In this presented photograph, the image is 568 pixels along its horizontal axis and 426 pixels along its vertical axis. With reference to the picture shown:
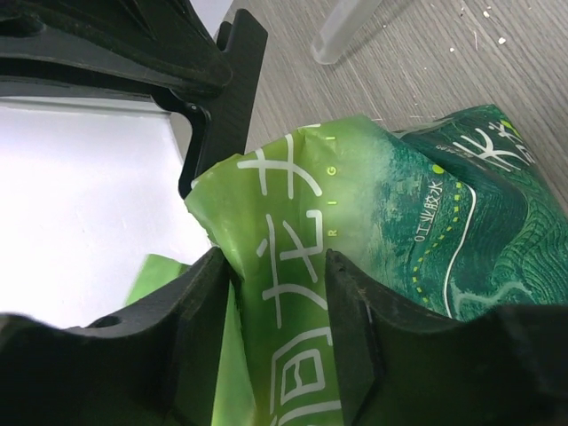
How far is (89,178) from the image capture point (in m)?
0.500

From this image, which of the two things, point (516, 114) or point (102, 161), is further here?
point (102, 161)

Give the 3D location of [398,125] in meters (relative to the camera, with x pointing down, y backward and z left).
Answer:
(-0.071, -0.278, -0.091)

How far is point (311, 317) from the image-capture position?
129mm

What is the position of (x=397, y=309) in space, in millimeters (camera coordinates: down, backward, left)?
(22, -81, -26)

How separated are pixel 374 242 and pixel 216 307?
64 mm

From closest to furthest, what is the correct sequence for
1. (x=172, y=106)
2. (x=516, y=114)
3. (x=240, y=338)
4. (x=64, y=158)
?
(x=240, y=338) < (x=172, y=106) < (x=516, y=114) < (x=64, y=158)

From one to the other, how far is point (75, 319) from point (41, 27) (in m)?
0.432

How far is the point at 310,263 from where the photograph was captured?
13.2 cm

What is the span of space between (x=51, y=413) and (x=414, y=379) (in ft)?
0.168

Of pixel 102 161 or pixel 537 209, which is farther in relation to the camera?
pixel 102 161

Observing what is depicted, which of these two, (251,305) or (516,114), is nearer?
(251,305)

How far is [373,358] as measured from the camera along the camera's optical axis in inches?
2.89

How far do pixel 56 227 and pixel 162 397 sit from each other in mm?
471

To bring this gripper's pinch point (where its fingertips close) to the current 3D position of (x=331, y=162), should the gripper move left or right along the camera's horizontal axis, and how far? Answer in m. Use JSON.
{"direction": "right", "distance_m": 0.021}

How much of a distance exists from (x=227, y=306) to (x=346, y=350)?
0.043 m

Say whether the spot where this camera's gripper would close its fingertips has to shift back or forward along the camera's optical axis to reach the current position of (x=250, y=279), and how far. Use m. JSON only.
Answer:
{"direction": "back", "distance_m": 0.030}

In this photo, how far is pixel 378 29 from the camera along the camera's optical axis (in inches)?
11.04

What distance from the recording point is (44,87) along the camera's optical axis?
0.348 ft

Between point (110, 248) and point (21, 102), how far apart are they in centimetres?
23.8

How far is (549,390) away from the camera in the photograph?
0.031 meters

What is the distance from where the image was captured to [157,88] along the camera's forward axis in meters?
0.135

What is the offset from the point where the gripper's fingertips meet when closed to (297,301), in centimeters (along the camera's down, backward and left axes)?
(1.4, 2.1, -0.8)

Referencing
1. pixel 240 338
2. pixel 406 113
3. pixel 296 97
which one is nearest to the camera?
pixel 240 338

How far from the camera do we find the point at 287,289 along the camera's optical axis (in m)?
0.127

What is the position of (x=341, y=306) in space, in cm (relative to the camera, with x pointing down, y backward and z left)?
(2.9, -11.1, -1.8)

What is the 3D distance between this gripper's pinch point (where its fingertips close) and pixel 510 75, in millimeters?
193
